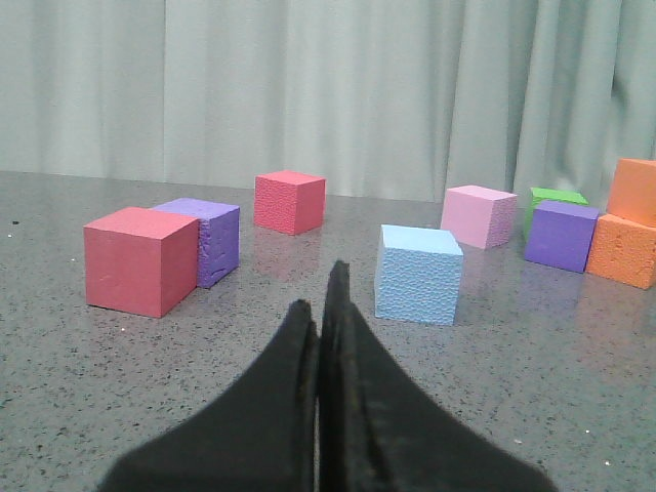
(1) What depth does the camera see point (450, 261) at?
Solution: 14.8 inches.
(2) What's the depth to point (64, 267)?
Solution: 17.3 inches.
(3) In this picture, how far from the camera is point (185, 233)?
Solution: 15.0 inches.
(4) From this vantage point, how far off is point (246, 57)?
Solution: 29.4 inches.
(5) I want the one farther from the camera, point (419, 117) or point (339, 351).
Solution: Point (419, 117).
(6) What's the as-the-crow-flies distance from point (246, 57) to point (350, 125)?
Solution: 7.2 inches.
